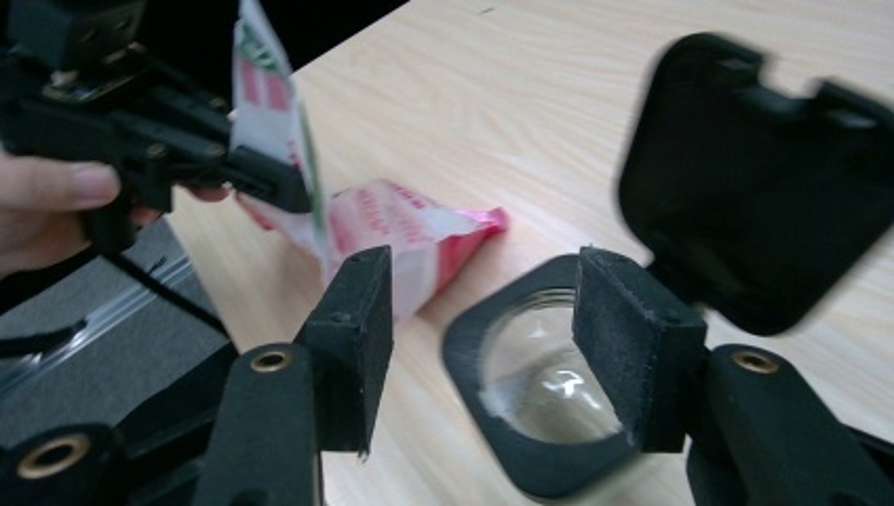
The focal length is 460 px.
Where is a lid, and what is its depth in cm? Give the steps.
Pixel: (760, 180)
Edge pixels: (632, 141), (876, 242)
Span in pixels = √((876 − 632)² + (242 − 141)²) = 264 px
Physical span ≈ 7.1 cm
Distance = focal length × physical span ÷ span in pixels = 460 × 7.1 ÷ 264 = 12.4 cm
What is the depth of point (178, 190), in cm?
42.2
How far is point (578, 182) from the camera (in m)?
0.314
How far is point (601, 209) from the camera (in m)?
0.295
